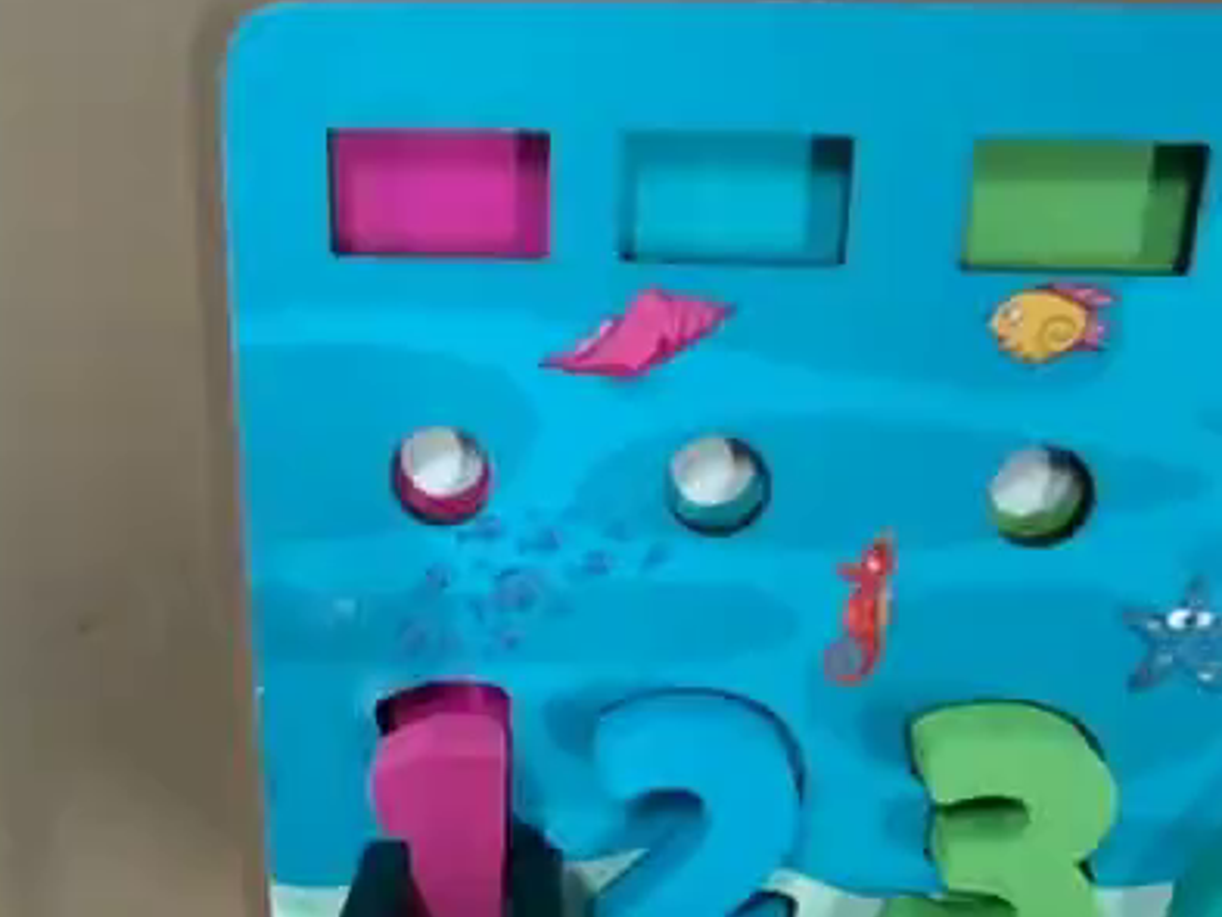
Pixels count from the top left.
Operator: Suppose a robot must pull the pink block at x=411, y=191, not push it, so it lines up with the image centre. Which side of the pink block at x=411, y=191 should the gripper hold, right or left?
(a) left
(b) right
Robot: b
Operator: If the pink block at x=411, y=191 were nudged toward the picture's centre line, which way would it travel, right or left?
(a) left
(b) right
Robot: b
